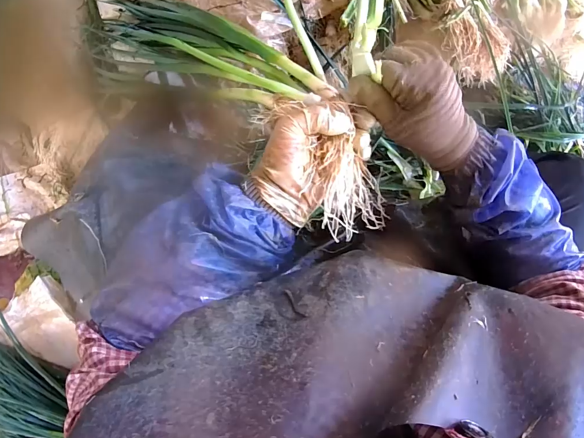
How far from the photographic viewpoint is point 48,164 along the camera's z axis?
0.652 metres

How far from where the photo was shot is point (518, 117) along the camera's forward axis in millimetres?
643

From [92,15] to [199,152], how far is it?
0.456 meters

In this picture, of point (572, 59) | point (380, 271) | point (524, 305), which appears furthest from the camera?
point (572, 59)

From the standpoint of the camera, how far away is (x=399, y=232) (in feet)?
1.484

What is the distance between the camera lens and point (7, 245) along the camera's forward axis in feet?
2.287

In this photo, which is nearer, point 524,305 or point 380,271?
point 524,305

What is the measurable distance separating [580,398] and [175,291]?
0.301 meters

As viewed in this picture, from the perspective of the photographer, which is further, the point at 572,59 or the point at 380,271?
the point at 572,59

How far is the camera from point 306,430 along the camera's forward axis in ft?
0.560

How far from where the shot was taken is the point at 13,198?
701 millimetres

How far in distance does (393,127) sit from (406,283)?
0.134 metres

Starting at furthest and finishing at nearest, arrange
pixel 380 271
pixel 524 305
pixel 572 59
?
pixel 572 59
pixel 380 271
pixel 524 305

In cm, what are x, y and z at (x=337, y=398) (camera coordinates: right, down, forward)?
(2.7, 10.6, 18.9)

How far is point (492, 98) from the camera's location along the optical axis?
0.697 meters

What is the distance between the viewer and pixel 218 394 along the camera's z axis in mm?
194

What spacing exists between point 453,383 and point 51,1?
0.967 m

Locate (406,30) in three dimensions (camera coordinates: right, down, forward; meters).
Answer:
(0.195, -0.324, 0.523)

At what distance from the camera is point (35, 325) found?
0.649 metres

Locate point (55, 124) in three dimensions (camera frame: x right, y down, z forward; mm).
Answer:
(-506, -202, 617)

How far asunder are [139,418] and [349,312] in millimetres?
154

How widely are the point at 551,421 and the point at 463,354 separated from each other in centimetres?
6.8
